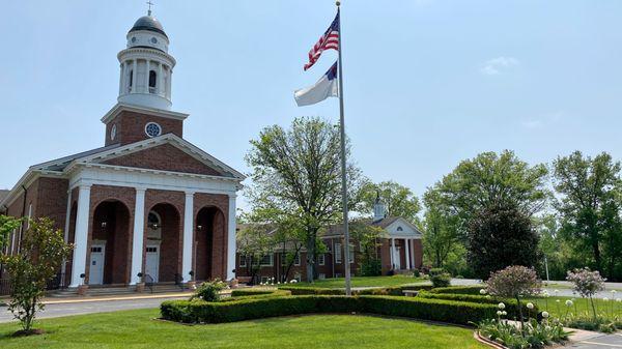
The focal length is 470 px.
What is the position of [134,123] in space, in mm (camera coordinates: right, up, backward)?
(-13064, 3754, -34969)

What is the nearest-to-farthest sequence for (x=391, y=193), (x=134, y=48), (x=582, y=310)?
(x=582, y=310), (x=134, y=48), (x=391, y=193)

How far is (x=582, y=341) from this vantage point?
10680 mm

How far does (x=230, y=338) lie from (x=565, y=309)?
39.0 feet

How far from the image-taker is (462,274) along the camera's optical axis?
50.7 m

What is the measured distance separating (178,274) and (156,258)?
306cm

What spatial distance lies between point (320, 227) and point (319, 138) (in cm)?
734

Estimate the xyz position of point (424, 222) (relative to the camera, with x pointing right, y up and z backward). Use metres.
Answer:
(17.53, -7.36, -73.06)

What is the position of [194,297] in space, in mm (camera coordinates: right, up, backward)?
(-4036, -4270, -16375)

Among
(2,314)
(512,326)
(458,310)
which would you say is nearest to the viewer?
(512,326)

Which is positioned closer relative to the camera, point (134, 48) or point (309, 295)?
point (309, 295)

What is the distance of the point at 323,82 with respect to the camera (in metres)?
18.4

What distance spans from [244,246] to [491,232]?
24.3 m

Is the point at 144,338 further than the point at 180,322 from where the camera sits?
No

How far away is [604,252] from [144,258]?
42529 millimetres

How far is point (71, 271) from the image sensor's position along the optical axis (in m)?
29.5

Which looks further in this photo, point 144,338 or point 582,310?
point 582,310

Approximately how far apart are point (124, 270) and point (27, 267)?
742 inches

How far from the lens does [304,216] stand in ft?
119

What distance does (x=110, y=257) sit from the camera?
3219 cm

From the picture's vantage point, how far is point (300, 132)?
1527 inches

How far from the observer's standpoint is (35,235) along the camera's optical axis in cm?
1349

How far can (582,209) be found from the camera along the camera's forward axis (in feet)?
157
